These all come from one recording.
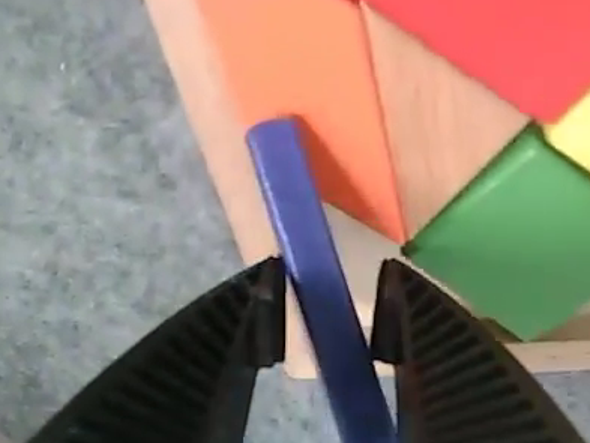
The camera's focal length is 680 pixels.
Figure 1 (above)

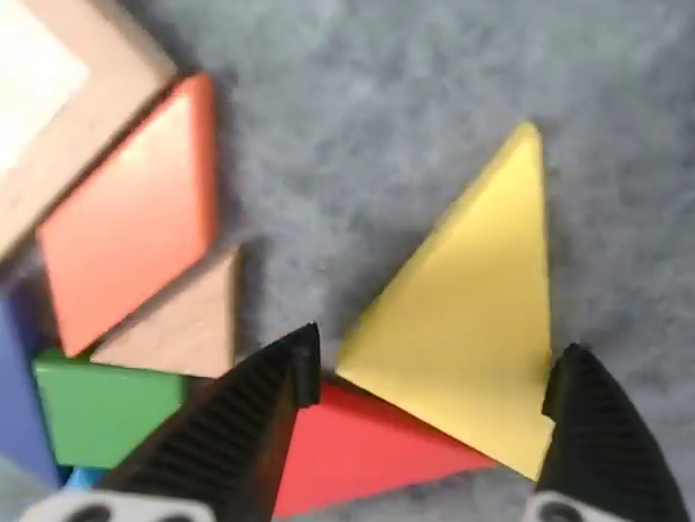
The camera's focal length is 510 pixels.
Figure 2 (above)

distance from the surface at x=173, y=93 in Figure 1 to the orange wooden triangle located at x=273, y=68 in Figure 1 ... 2.7 centimeters
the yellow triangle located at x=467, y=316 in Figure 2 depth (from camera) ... 11.3 centimeters
